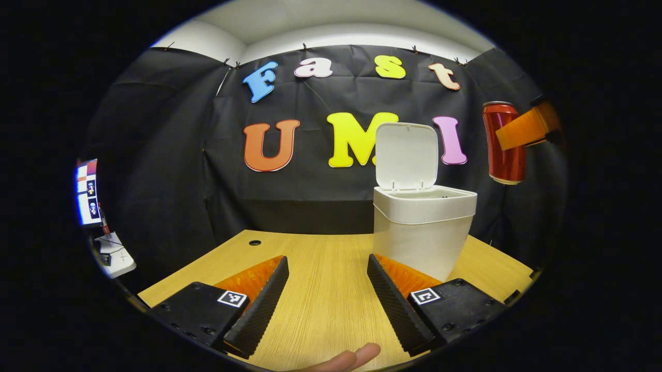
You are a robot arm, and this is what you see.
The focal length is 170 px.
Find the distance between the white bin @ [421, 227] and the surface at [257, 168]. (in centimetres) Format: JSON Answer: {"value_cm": 71.5}
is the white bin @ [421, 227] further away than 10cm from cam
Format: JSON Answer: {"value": true}
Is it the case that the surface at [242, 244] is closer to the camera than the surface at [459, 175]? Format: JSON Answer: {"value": true}
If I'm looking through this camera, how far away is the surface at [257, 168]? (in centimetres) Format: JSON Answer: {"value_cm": 71.9}
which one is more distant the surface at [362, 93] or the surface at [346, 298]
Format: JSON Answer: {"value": "surface at [362, 93]"}
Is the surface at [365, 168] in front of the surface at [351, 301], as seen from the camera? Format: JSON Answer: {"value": false}
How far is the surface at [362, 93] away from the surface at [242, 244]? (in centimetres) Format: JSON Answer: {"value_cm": 96.9}
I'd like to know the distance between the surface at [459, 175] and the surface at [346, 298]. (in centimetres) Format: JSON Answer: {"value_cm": 80.8}
